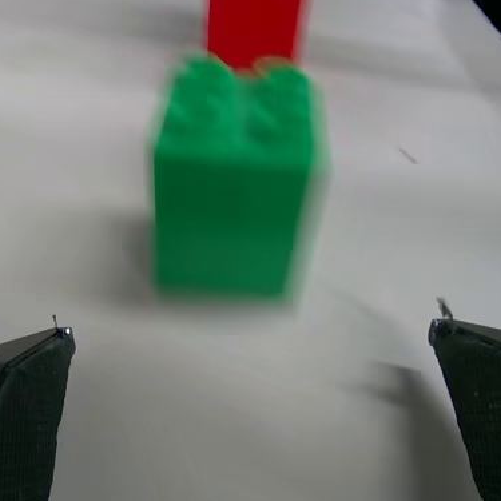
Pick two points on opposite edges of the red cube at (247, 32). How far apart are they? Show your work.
Actual size ≈ 2.9 cm
Edges: (205, 32), (301, 32)
Size in the image = 301 - 205 = 96 px
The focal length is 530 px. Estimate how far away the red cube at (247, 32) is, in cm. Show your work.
Depth = focal length · actual size / size in the image = 530 · 2.9 / 96 = 16.0 cm
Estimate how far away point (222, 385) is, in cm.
9.8
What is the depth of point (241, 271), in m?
0.106
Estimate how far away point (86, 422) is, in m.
0.090
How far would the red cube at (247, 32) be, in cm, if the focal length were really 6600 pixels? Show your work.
Depth = focal length · actual size / size in the image = 6600 · 2.9 / 96 = 199.4 cm
